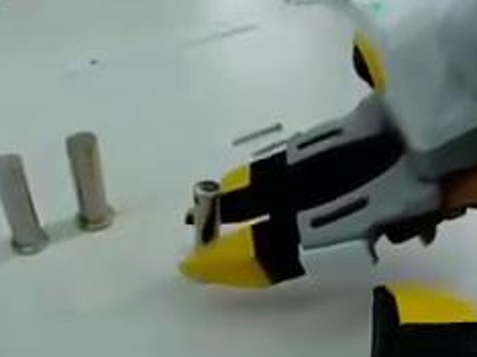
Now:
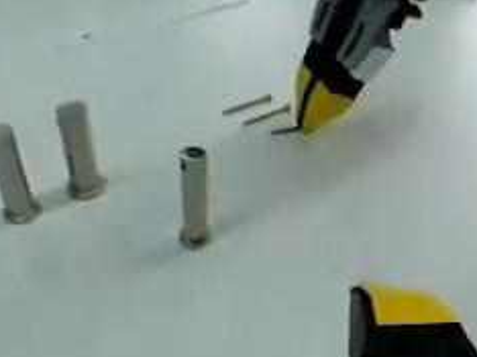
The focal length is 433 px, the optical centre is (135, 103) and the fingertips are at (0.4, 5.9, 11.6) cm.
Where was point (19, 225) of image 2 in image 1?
[27, 255]
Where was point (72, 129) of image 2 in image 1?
[82, 160]
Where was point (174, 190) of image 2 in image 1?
[186, 222]
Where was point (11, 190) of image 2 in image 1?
[19, 221]
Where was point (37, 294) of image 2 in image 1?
[46, 323]
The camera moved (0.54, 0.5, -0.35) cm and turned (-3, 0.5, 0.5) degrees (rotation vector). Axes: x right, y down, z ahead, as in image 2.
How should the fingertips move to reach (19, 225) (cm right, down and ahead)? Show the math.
Same point in image 1: (27, 255)
Lens distortion: too large to triangulate
Depth ≈ 26.7 cm
Right of the camera ≈ -7.5 cm
Down from the camera ≈ 7.9 cm
From the fingertips = (right, down, depth) − fingertips = (-7.5, 7.9, 26.7) − (0.4, 5.9, 11.6) = (-7.9, 2.0, 15.1) cm
Between the fingers? no
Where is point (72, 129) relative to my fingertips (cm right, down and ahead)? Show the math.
Same point in image 1: (82, 160)
Lens distortion: small
Without the rotation = (82, 160) rotated by (3, -0.5, -0.5) degrees = (79, 138)
Shift in y = 138 − 129 = 9 px, too small to triangulate
Depth ≈ 26.2 cm
Right of the camera = (x − centre x) × depth ÷ focal length = (72 − 135) × 26.2 ÷ 433 = -3.8 cm
Down from the camera = (y − centre y) × depth ÷ focal length = (129 − 103) × 26.2 ÷ 433 = 1.6 cm
From the fingertips = (right, down, depth) − fingertips = (-3.8, 1.6, 26.2) − (0.4, 5.9, 11.6) = (-4.2, -4.3, 14.6) cm
Between the fingers? no
